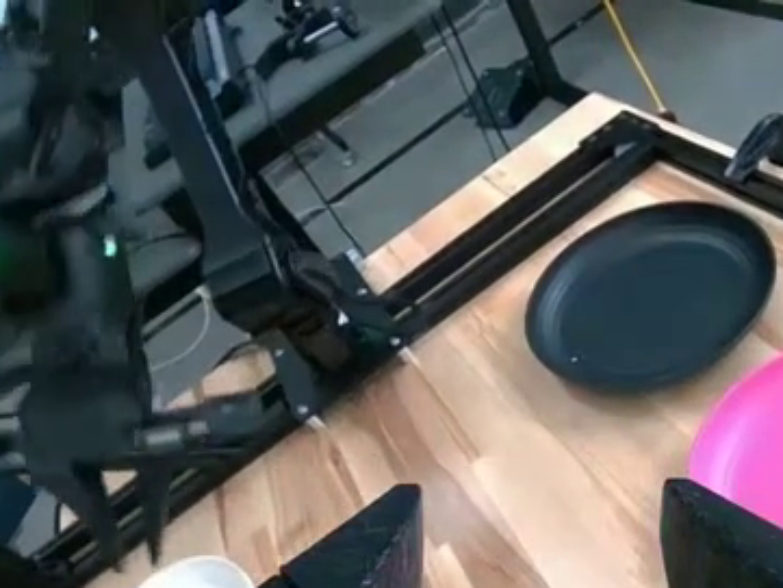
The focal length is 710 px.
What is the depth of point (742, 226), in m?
0.553
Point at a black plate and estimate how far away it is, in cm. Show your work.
Location: (649, 296)
Edges: (536, 355), (768, 239)
Size in the image = √((768 - 536)² + (355 - 239)²) = 259 px
Physical size ≈ 19.7 cm
Distance = focal length · physical size / size in the image = 710 · 19.7 / 259 = 54.0 cm
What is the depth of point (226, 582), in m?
0.581
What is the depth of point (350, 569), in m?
0.074
